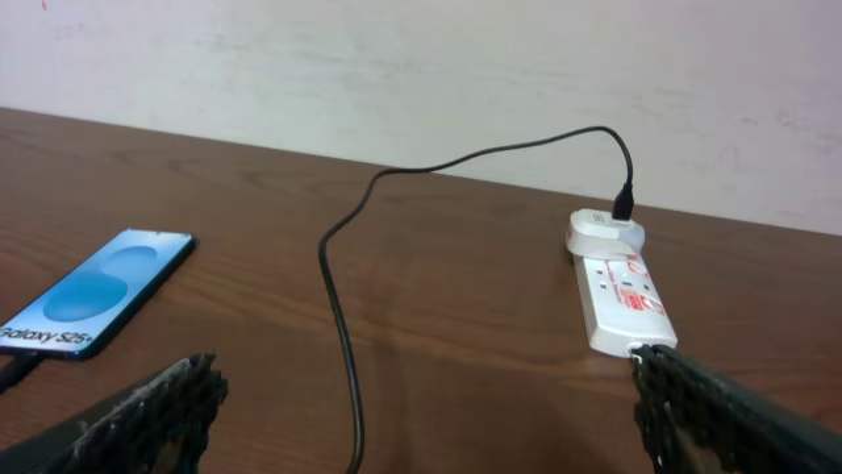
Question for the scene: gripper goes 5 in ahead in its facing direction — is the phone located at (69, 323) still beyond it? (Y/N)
Y

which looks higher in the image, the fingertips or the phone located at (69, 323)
the phone located at (69, 323)

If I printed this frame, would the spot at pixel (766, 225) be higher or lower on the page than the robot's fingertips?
higher

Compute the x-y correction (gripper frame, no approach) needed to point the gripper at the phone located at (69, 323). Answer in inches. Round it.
10 in left, 5 in down

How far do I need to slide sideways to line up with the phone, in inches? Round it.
10 in left

